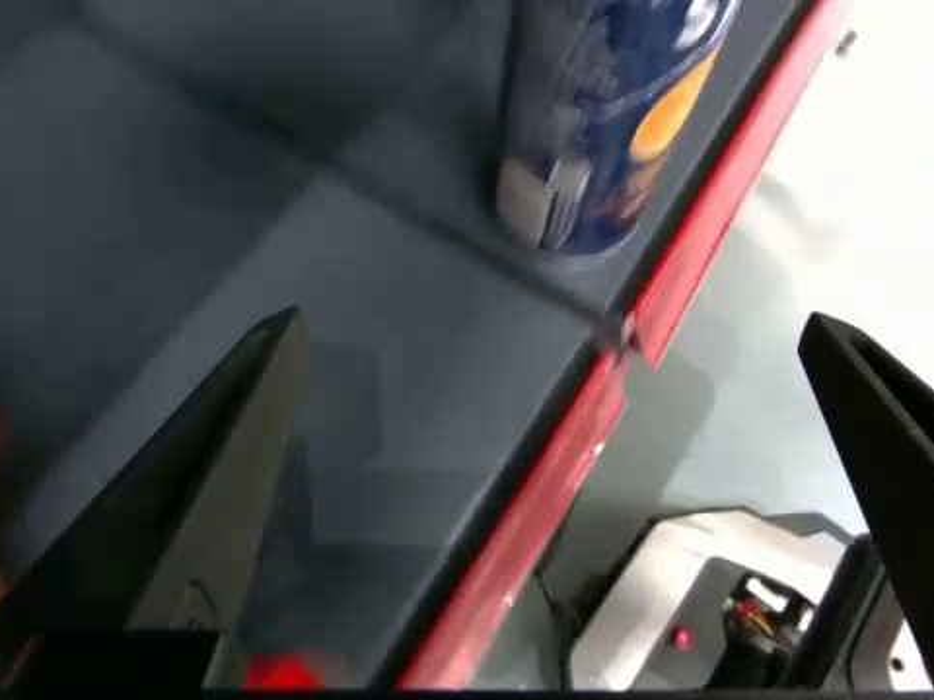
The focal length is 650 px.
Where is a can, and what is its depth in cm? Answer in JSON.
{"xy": [610, 57], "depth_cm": 17.6}
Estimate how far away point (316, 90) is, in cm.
29.8
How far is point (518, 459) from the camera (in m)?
0.243
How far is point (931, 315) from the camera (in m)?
1.386
